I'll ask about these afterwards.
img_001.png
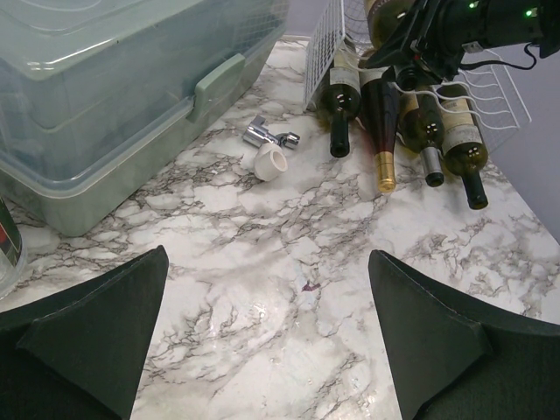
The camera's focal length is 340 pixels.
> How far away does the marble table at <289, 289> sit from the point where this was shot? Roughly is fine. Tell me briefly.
That's 418 millimeters.
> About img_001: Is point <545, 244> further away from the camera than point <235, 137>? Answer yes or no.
Yes
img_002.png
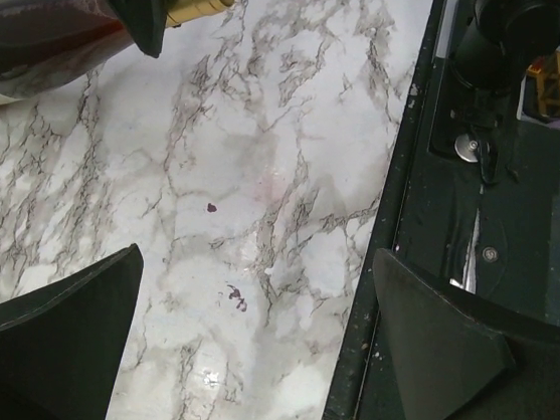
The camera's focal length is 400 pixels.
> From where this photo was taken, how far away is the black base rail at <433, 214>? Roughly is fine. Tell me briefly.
342 millimeters or so.
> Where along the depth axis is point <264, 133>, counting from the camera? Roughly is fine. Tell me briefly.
Point <264, 133> sits about 374 millimeters away.
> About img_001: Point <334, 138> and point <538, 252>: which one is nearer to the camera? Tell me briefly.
Closer: point <334, 138>
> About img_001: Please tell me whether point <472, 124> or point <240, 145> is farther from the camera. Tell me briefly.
My answer is point <472, 124>.
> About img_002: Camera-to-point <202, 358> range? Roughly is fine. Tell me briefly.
308 millimeters.
